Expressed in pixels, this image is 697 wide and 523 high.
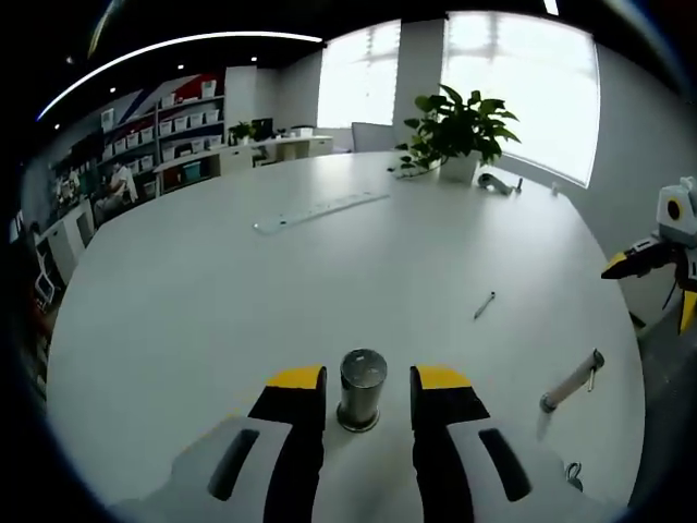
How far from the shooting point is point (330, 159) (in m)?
0.90

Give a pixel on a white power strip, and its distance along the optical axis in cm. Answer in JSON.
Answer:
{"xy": [321, 209], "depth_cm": 39.8}

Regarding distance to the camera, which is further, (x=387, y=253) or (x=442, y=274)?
(x=387, y=253)

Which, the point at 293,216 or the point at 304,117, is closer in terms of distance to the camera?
the point at 293,216

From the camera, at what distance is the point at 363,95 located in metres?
2.72

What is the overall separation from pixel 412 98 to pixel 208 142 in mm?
3798

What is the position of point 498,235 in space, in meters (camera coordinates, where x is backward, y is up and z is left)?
(-0.369, 0.056, -0.245)

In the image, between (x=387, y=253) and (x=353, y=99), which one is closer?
(x=387, y=253)

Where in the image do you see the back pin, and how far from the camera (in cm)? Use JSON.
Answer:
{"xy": [362, 389], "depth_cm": 8.2}

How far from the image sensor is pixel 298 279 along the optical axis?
23.4 centimetres

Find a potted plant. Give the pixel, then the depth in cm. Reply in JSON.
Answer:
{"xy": [457, 131], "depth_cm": 63.2}

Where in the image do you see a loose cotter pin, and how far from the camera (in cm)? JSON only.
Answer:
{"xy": [485, 305], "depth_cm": 21.3}

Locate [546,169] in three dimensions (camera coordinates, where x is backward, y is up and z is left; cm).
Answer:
(-156.3, 94.1, -176.1)

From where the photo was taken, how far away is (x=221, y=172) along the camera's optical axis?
2057 millimetres

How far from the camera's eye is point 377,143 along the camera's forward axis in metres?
1.47

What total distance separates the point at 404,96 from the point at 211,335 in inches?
119.62

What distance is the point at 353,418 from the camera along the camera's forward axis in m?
0.11

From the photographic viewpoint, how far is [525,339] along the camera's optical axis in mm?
177

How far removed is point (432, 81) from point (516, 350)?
2871 mm

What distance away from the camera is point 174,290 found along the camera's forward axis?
0.649 feet

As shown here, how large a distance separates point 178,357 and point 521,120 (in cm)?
269.5
